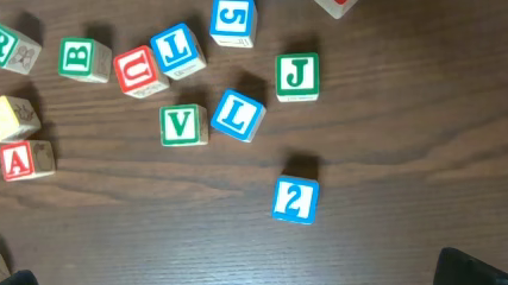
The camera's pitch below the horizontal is 83 degrees.
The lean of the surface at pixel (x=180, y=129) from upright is 90 degrees.
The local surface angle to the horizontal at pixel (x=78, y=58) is 0 degrees.
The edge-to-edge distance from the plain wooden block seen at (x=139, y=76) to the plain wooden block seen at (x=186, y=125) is 20 millimeters.
